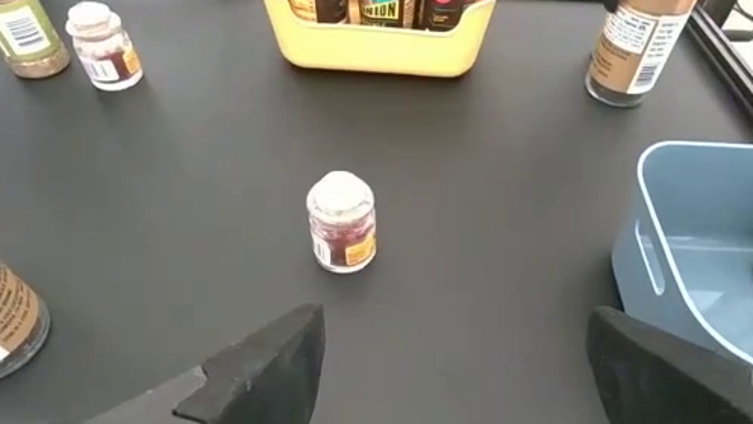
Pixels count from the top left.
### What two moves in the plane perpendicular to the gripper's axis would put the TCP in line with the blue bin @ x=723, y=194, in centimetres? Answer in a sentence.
The gripper should go 19.1 centimetres to the right and 2.9 centimetres down.

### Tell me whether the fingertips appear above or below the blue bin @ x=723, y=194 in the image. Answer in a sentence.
The fingertips appear below the blue bin @ x=723, y=194 in the image.

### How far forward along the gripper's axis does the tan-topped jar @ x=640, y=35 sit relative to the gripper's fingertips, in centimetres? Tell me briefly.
Close to 33.4 centimetres.

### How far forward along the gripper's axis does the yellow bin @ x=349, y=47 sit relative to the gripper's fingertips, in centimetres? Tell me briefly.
Close to 35.5 centimetres.

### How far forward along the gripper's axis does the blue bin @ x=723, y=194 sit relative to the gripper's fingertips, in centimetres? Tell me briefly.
Close to 21.3 centimetres.

